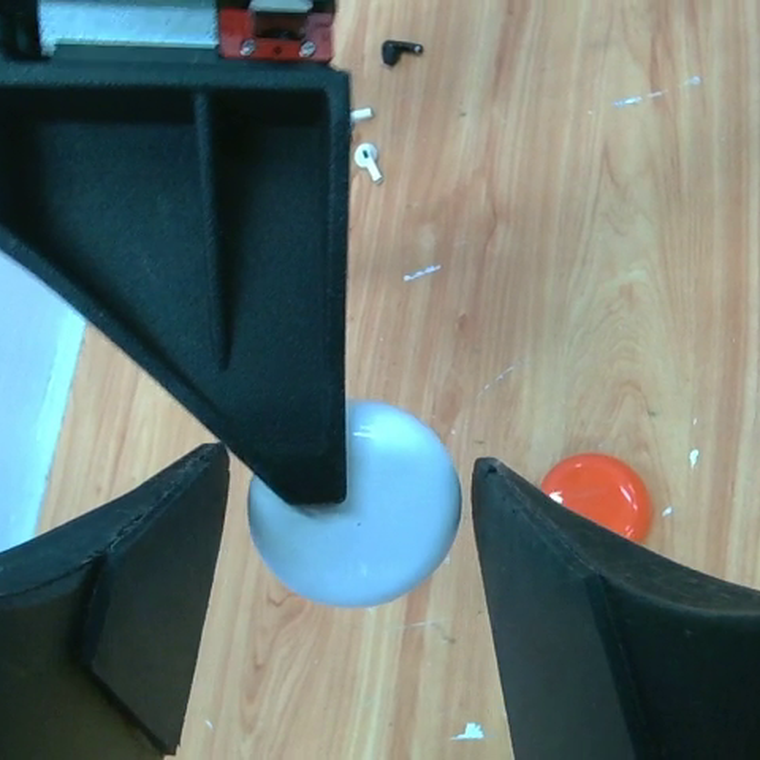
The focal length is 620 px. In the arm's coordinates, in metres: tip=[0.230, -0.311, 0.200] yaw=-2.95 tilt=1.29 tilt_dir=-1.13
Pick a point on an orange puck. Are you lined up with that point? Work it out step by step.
Orange puck: pixel (597, 486)
Spot straight below the gripper: (345, 462)
Gap right in the picture ≈ 0.005 m
Gap up in the picture ≈ 0.017 m, ignoring height (the point only appears below the landing spot because of the viewpoint)
Picture right, in the arm's axes = (cos(yaw), sin(yaw)) = (cos(-2.95), sin(-2.95)) = (-0.982, -0.190)
Picture up, in the arm's axes = (-sin(yaw), cos(yaw)) = (0.190, -0.982)
Move = gap right · picture right + gap up · picture up = 0.005 · (-0.982, -0.190) + 0.017 · (0.190, -0.982) = (-0.002, -0.018) m
Goal = tip + move = (0.230, -0.311) + (-0.002, -0.018) = (0.228, -0.329) m
Length of the move = √((-0.002)² + (-0.018)²) = 0.018 m
Lined up (within 0.02 m)? 0.018 < 0.02, so yes
